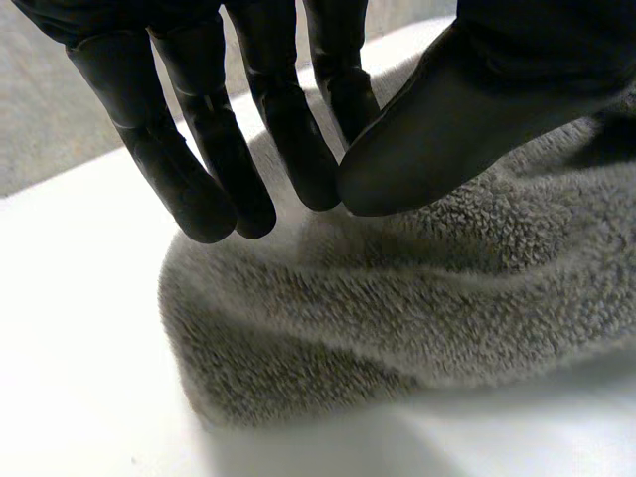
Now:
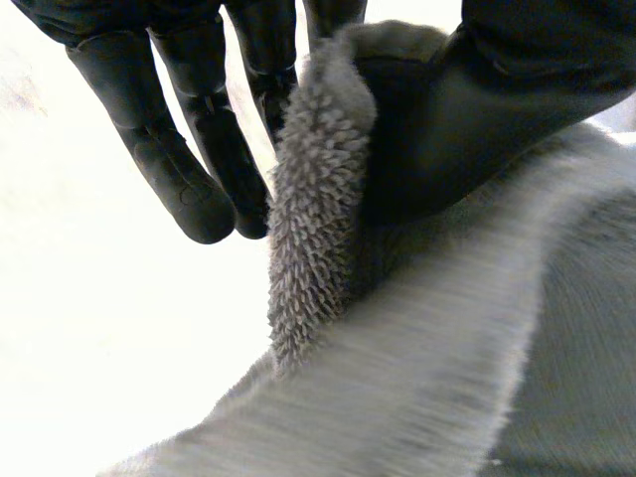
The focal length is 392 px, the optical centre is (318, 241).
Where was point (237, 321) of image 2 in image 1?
[85, 190]
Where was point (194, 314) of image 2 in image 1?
[39, 189]
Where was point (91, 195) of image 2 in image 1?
out of view
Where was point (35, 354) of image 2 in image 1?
out of view
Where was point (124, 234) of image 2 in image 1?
out of view
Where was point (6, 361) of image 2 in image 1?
out of view
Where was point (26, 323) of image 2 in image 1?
out of view
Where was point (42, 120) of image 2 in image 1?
out of view
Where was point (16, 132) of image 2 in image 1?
out of view
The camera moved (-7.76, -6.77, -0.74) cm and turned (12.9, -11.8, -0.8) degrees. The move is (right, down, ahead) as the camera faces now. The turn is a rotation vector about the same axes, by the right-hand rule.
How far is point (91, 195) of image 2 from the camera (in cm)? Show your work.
Same point in image 1: out of view, so can't triangulate
Depth ~ 61.4 cm
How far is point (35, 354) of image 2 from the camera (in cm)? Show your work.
Same point in image 1: out of view, so can't triangulate
Depth ~ 61.6 cm
